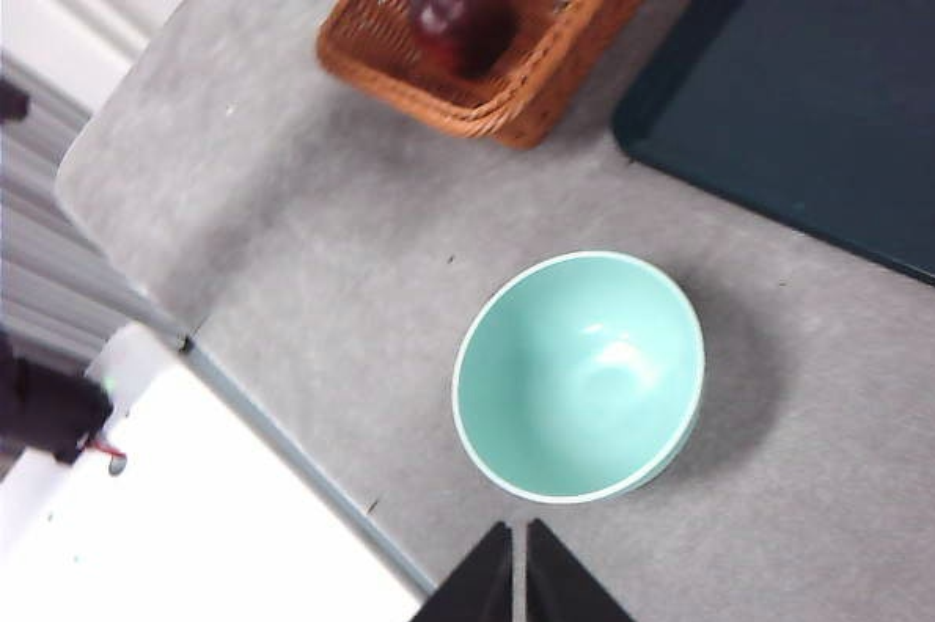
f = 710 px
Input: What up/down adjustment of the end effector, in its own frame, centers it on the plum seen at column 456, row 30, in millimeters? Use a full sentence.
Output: The up/down move of the end effector in its own frame that lines it up with the plum seen at column 456, row 30 is 112 mm up.
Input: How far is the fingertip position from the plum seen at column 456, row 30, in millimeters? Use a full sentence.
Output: Measured from the fingertips, the plum seen at column 456, row 30 is 402 mm away.
